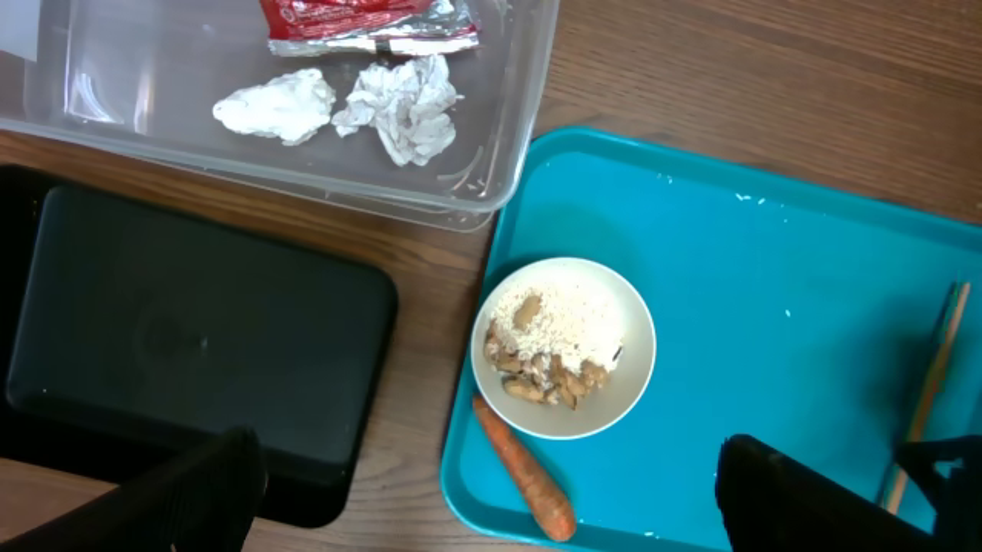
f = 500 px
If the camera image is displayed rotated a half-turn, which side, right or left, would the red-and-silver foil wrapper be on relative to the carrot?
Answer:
right
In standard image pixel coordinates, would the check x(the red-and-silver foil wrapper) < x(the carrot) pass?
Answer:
yes
